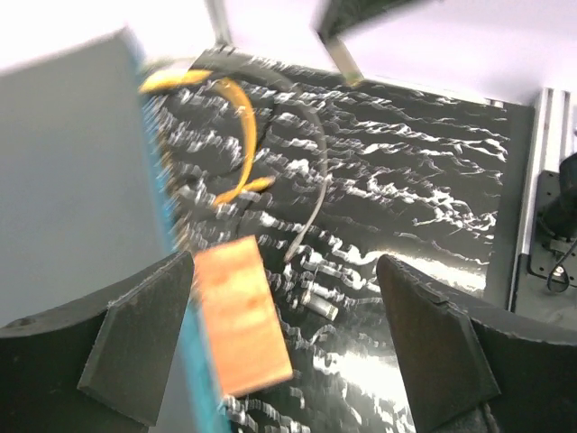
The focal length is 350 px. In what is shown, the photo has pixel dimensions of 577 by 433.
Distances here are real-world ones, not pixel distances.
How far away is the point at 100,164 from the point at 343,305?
383 mm

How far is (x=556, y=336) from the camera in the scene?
69 mm

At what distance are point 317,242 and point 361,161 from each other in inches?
7.23

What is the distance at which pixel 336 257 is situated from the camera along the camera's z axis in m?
0.568

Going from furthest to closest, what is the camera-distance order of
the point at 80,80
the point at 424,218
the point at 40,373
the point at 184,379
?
1. the point at 424,218
2. the point at 80,80
3. the point at 184,379
4. the point at 40,373

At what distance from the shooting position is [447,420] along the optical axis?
0.290ft

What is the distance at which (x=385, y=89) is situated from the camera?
29.07 inches

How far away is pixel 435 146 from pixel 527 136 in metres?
0.179

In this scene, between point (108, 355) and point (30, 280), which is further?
point (30, 280)

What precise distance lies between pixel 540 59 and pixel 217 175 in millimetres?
648

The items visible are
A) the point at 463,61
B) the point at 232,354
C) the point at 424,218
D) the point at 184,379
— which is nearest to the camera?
the point at 184,379

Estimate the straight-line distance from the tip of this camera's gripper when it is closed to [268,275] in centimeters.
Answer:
42.1

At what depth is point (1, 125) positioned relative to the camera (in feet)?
1.028

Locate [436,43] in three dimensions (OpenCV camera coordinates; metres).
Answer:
(0.296, -0.354, 0.700)

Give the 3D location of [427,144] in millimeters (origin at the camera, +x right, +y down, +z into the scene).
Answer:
(261, -142, 661)

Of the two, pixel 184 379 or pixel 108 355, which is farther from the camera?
pixel 184 379

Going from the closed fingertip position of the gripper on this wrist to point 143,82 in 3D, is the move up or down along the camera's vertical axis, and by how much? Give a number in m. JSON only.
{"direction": "up", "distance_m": 0.150}

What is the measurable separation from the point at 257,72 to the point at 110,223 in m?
0.646

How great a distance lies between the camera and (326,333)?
0.513 m

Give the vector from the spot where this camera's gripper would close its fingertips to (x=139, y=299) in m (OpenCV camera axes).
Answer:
(-0.041, 0.003, -0.050)

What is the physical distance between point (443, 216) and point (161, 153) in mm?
470

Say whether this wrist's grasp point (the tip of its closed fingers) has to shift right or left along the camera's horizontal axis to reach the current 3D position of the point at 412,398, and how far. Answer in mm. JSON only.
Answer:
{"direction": "right", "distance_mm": 42}

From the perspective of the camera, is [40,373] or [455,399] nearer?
[40,373]

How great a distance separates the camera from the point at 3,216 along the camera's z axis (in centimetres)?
26.9

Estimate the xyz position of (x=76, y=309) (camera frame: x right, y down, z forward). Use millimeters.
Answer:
(-52, 22, 85)

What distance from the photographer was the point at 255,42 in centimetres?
86.6

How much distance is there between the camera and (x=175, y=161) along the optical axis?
69.4 cm
